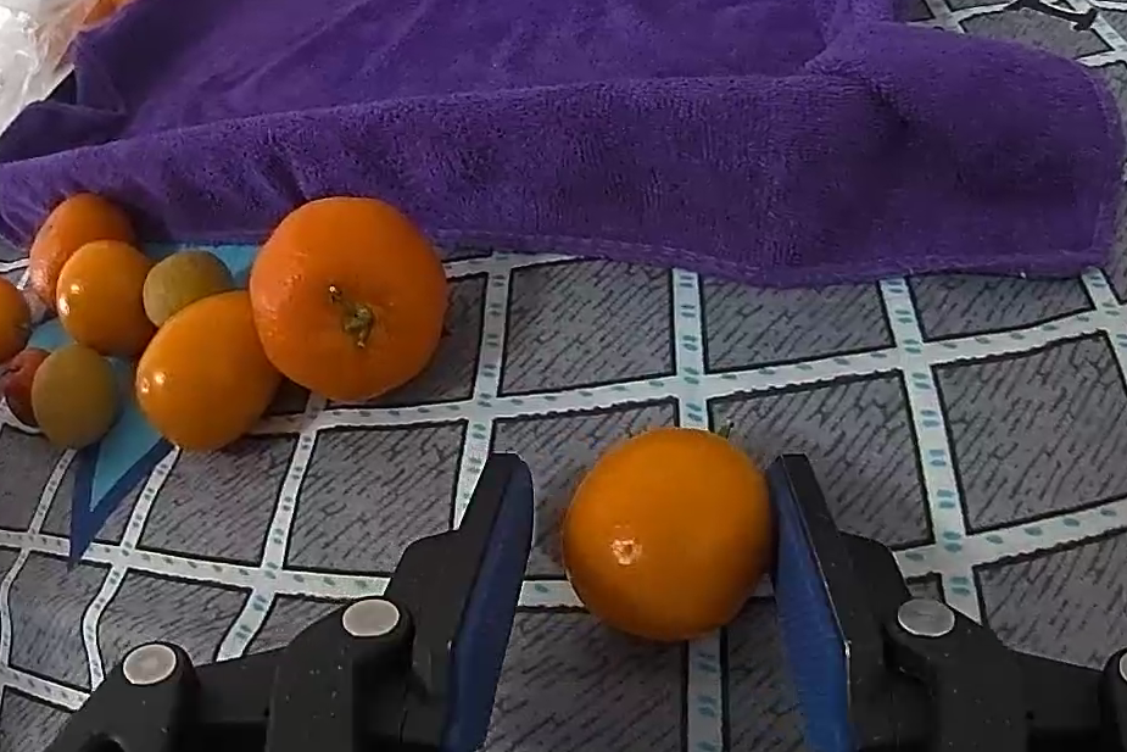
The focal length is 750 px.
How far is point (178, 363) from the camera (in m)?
0.137
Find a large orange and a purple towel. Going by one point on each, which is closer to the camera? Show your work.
Large orange: pixel (669, 530), depth ≈ 9.6 cm
Purple towel: pixel (642, 46), depth ≈ 21.1 cm
Compare the depths: 9.6 < 21.1
Closer to the camera: large orange
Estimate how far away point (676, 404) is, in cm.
13.8
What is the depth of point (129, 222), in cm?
19.6
